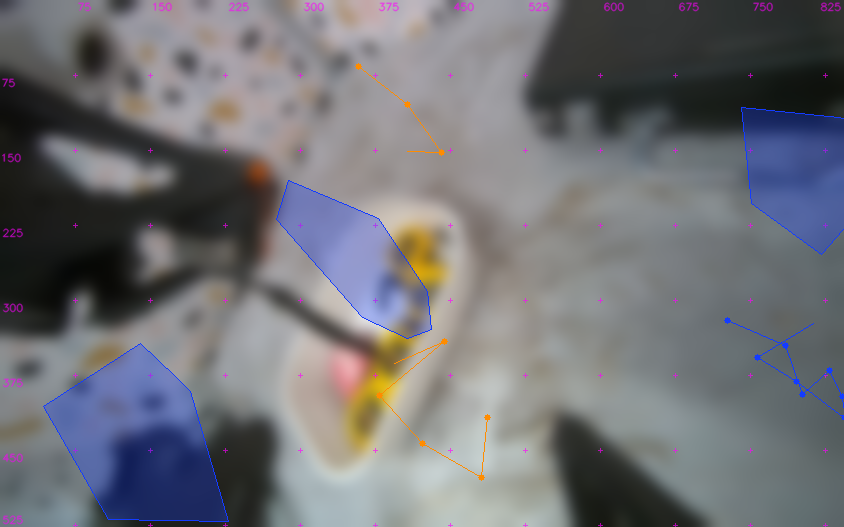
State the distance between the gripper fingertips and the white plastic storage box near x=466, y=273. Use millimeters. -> 183 mm
